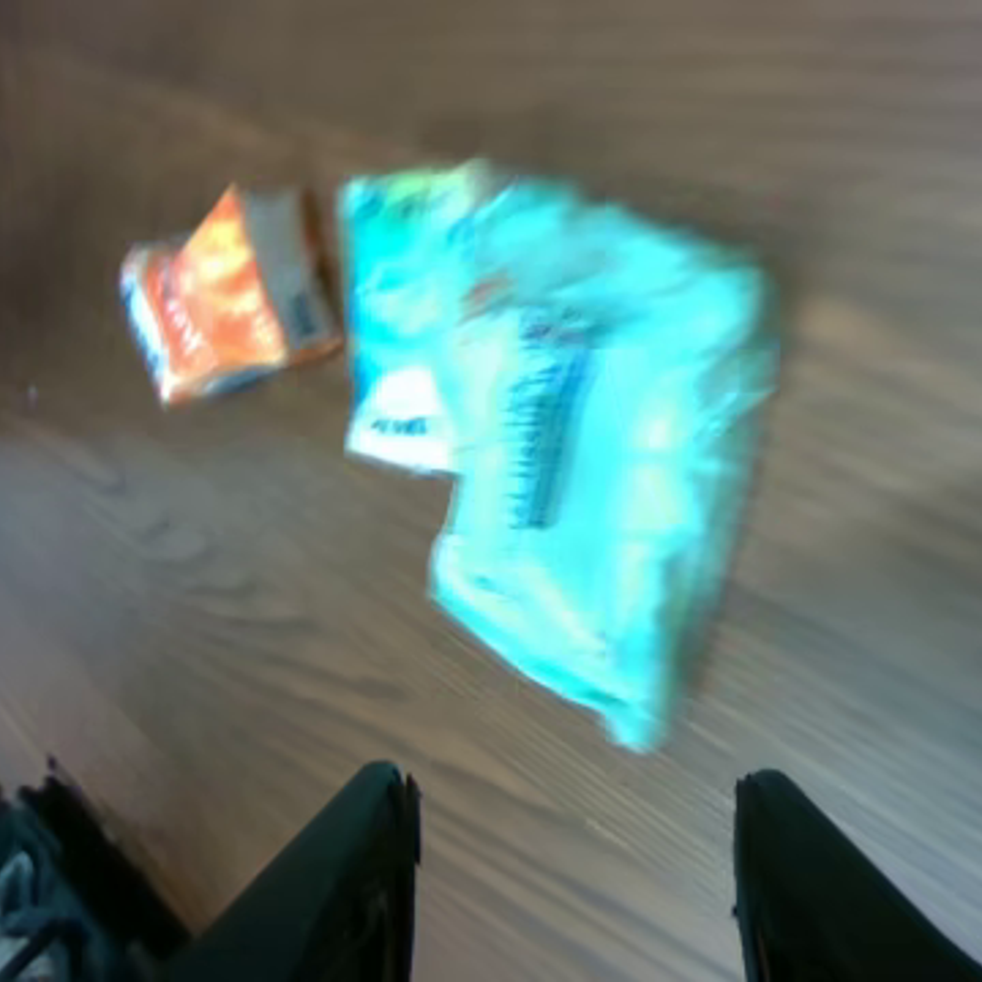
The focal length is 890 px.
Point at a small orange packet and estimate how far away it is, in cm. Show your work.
Location: (227, 290)
Edges: (206, 219), (259, 373)
Apparent span = √((259 − 206)² + (373 − 219)²) = 163 px
Real span ≈ 4.7 cm
Depth = focal length × real span ÷ apparent span = 890 × 4.7 ÷ 163 = 25.7 cm
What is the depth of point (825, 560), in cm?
19.6
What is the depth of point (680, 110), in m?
0.199
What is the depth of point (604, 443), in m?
0.189
